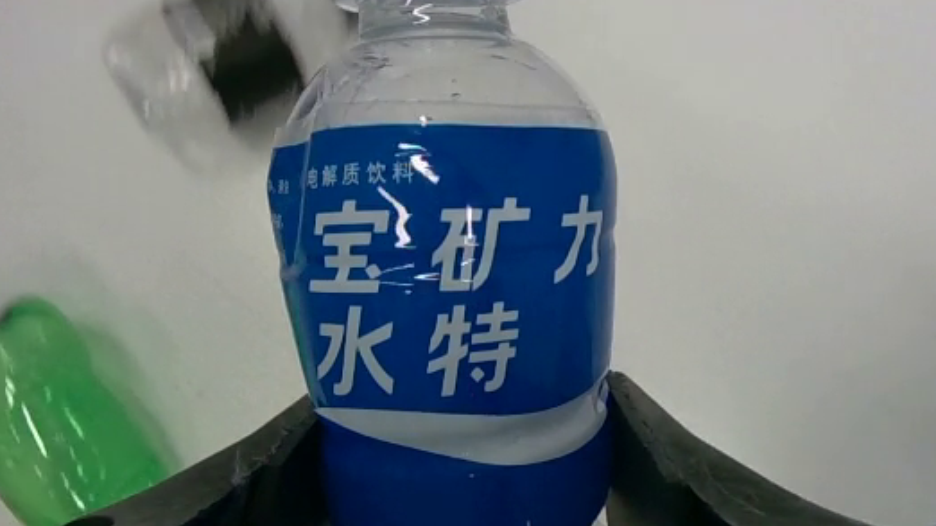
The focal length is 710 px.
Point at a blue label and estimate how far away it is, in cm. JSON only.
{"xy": [447, 248], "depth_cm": 8.2}
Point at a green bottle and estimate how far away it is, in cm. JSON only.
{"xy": [63, 449], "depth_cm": 27.9}
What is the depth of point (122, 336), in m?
0.329
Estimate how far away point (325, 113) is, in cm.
8.9
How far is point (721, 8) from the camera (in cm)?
35.9
